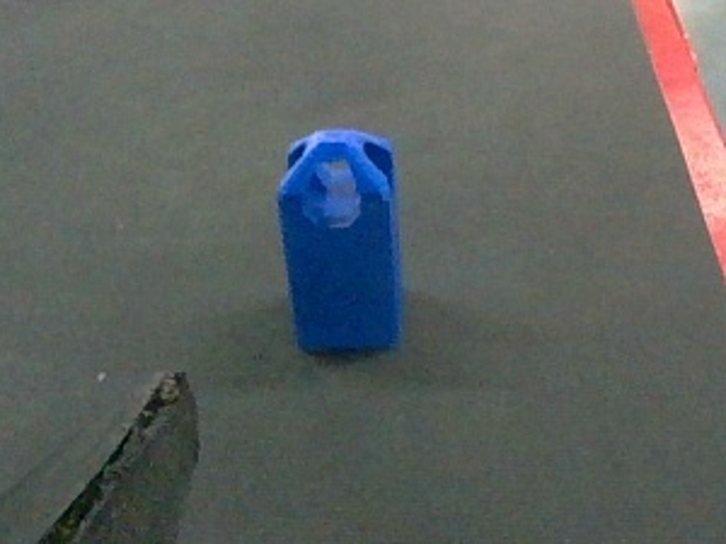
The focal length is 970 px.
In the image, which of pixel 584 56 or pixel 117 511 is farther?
pixel 584 56

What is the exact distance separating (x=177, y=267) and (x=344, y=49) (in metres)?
0.294

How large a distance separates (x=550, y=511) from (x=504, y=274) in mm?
145

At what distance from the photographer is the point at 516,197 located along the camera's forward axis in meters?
0.532

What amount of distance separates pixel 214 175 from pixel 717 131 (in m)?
0.307

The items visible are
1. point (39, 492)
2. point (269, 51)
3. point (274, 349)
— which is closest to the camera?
point (39, 492)

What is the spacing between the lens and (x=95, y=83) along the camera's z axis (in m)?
0.694

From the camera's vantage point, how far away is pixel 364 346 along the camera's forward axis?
0.428 m

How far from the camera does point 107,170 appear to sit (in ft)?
1.917

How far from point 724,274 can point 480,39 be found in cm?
33.8

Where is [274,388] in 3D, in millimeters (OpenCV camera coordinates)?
(-35, 47, 417)

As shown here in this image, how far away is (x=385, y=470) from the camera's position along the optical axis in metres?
0.376

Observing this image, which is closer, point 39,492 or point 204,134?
point 39,492

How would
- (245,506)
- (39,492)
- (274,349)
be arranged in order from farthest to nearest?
1. (274,349)
2. (245,506)
3. (39,492)

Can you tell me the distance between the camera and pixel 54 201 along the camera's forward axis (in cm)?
55.7

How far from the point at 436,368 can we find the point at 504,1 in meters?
0.474

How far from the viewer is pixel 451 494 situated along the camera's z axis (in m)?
0.365

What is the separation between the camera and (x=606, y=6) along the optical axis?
77.5 centimetres

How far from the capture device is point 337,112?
25.00 inches

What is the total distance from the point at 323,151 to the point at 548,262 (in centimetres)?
14.6

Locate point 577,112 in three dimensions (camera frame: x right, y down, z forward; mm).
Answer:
(140, -105, 618)

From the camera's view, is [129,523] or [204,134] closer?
[129,523]

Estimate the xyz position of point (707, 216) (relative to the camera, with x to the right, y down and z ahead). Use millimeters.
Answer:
(187, -30, 507)
